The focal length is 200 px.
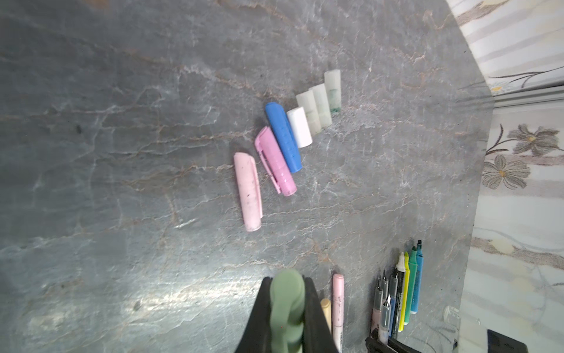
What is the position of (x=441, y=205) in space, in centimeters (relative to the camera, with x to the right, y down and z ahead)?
(31.7, 6.1, 40.9)

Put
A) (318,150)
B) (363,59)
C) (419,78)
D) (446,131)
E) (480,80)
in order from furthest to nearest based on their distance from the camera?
(480,80)
(446,131)
(419,78)
(363,59)
(318,150)

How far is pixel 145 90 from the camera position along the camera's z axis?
118 mm

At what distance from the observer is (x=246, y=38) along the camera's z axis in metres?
0.150

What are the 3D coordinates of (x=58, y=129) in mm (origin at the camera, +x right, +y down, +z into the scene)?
(-117, -21, 100)

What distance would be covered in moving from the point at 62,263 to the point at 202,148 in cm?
9.3

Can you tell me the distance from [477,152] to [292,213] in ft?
1.985

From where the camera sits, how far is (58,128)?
100 mm

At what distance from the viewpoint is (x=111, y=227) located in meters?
0.115

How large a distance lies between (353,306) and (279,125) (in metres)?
0.243

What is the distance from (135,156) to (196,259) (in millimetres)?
77

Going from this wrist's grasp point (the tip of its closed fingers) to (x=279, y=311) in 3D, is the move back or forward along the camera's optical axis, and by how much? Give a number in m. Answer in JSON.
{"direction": "back", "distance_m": 0.025}

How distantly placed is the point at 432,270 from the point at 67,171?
0.558 m

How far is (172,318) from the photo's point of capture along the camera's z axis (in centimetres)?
13.8

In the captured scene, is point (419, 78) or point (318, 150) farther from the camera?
point (419, 78)

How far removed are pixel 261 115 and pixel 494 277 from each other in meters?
0.833

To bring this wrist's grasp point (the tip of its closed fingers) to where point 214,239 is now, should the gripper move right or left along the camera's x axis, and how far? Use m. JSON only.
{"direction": "left", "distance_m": 0.055}

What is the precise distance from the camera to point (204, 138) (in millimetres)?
140

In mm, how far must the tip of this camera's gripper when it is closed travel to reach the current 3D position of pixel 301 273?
119

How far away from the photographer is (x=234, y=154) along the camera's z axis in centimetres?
15.3

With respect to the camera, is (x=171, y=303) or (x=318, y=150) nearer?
(x=171, y=303)

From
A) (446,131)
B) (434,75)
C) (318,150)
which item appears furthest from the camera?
(446,131)

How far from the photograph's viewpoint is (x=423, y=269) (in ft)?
1.264

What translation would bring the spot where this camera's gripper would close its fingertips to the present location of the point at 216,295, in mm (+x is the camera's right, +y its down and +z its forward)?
(-55, 38, 60)

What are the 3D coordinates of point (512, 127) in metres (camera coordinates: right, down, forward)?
(0.690, -0.135, 0.605)

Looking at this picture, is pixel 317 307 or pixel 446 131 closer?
pixel 317 307

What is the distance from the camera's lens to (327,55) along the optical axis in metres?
0.198
